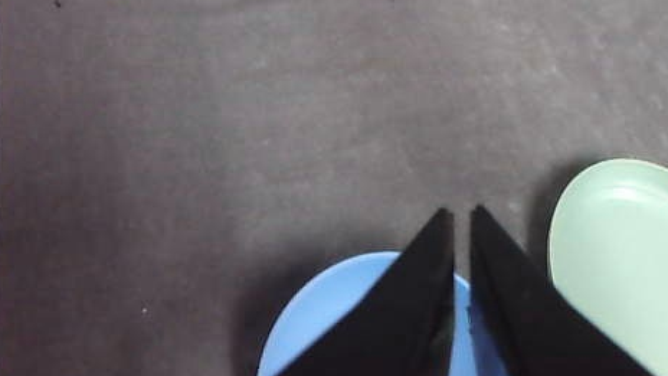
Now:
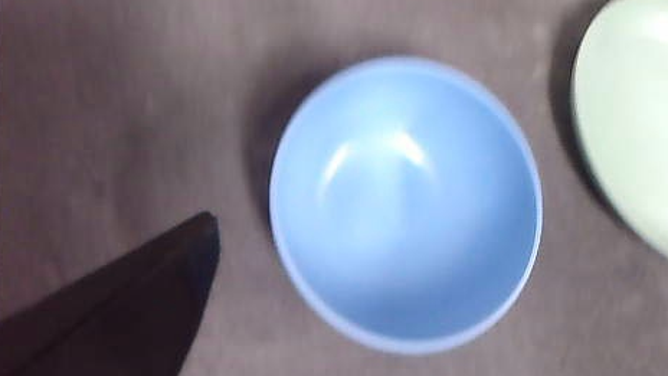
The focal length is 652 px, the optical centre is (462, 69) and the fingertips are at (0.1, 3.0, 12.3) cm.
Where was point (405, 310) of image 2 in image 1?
out of view
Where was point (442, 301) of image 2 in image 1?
out of view
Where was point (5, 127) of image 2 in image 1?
[7, 345]
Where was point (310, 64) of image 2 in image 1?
[297, 257]
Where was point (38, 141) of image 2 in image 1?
[38, 358]
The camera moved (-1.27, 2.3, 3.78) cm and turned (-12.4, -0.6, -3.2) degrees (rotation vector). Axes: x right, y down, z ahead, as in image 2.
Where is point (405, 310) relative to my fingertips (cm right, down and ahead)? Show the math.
Same point in image 1: out of view, so can't triangulate
Estimated depth ≈ 31.7 cm
Right of the camera = (x - centre x) · depth / focal length = (405 - 462) · 31.7 / 652 = -2.8 cm
Down from the camera = (y - centre y) · depth / focal length = (310 - 69) · 31.7 / 652 = 11.7 cm
Offset = (right, down, depth) - fingertips = (-2.8, 11.7, 31.7) - (0.1, 3.0, 12.3) = (-2.9, 8.7, 19.4) cm
If I closed now, would that point be between the fingertips? no
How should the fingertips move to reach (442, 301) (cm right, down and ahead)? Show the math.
Same point in image 1: out of view, so can't triangulate
Estimated depth ≈ 32.4 cm
Right of the camera = (x - centre x) · depth / focal length = (442 - 462) · 32.4 / 652 = -1.0 cm
Down from the camera = (y - centre y) · depth / focal length = (301 - 69) · 32.4 / 652 = 11.5 cm
Offset = (right, down, depth) - fingertips = (-1.0, 11.5, 32.4) - (0.1, 3.0, 12.3) = (-1.1, 8.5, 20.1) cm
If I closed now, would that point be between the fingertips? no
